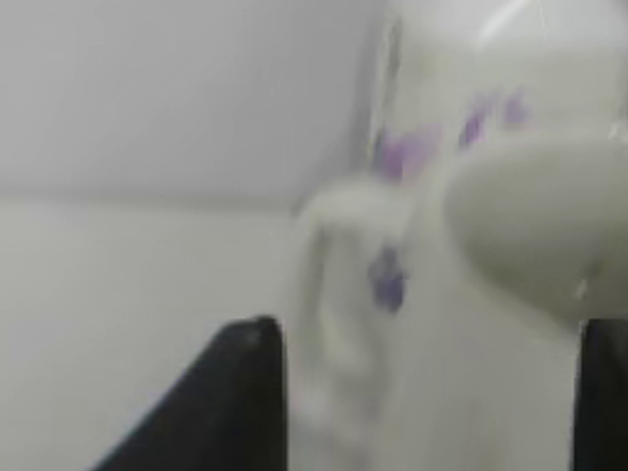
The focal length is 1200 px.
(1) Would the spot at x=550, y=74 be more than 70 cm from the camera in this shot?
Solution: no
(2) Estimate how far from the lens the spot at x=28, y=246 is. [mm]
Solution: about 356 mm
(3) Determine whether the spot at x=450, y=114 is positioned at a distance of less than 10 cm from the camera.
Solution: no
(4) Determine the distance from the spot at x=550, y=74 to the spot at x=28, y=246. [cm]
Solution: about 16.6 cm
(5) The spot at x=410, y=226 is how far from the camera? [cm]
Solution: about 21.9 cm
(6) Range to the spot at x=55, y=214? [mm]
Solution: about 373 mm
